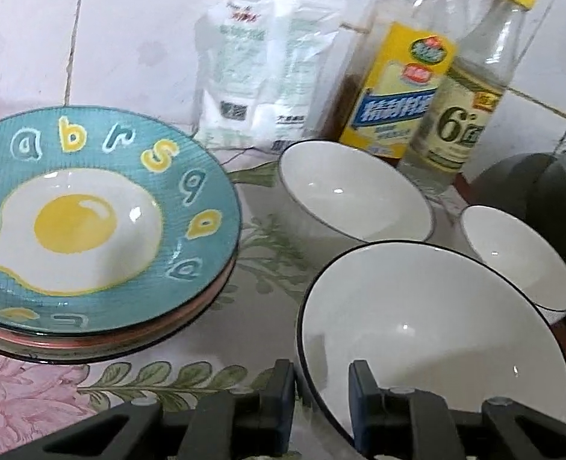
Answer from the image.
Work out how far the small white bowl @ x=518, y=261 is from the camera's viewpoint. 36.1cm
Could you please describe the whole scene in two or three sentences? A teal plate with a fried-egg design sits on top of a stack at the left, and three white bowls of different sizes stand at the centre and right on a floral-patterned surface. Behind them, against a pale wall, are a whitish plastic bag and clear bottles with yellow on their labels. Dark gripper parts show along the bottom edge, and a dark rounded object is partly visible at the right.
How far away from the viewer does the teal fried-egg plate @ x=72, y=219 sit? 25.6cm
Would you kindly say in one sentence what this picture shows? The picture shows a stack of plates topped by a teal one with a fried-egg design, next to several white bowls on a floral surface, with a bag and bottles behind.
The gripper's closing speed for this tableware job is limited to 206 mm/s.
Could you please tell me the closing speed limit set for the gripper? The gripper's closing speed limit is 206 mm/s.
